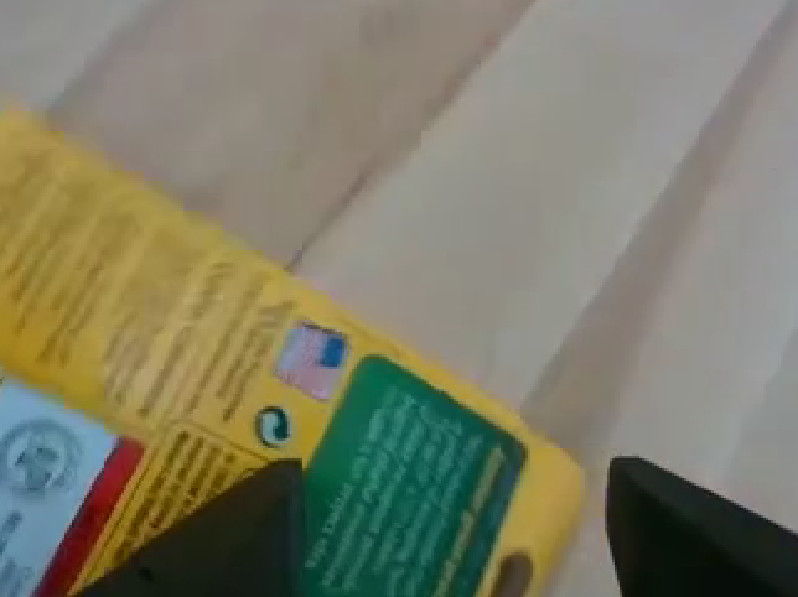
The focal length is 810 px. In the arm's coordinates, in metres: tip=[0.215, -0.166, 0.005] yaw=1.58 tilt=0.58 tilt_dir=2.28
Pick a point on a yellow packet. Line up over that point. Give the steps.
Yellow packet: at (63, 489)
Where the gripper would land: (404, 471)
Error right in the picture ≈ -0.050 m
Error up in the picture ≈ 0.000 m
Picture right, in the arm's axes = (cos(yaw), sin(yaw)) = (cos(1.58), sin(1.58)) = (-0.009, 1.000)
Picture up, in the arm's axes = (-sin(yaw), cos(yaw)) = (-1.000, -0.009)
Move = error right × picture right + error up × picture up = -0.050 × (-0.009, 1.000) + 0.000 × (-1.000, -0.009) = (0.000, -0.050) m
Target = tip + move = (0.215, -0.166) + (0.000, -0.050) = (0.215, -0.216) m
Length of the move = √(0.000² + (-0.050)²) = 0.050 m
Lined up to begin with (within 0.02 m)? 0.050 ≥ 0.02, so no
